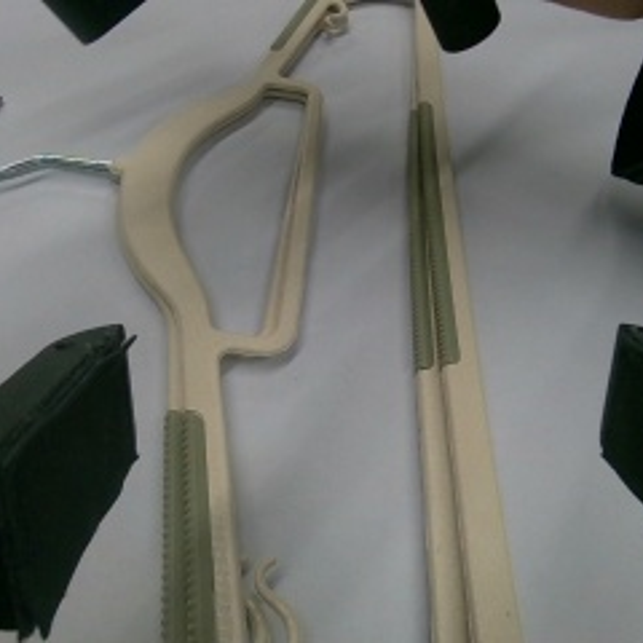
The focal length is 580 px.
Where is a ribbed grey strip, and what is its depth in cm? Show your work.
Position in the image: (188, 545)
Opposite edges: (164, 526), (207, 526)
Size in the image = 207 − 164 = 43 px
Physical size ≈ 1.1 cm
Depth = focal length × physical size / size in the image = 580 × 1.1 / 43 = 14.8 cm
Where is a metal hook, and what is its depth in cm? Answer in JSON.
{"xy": [46, 162], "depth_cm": 22.7}
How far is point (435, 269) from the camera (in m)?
0.21
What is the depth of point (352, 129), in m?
0.27
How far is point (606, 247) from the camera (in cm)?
23.3
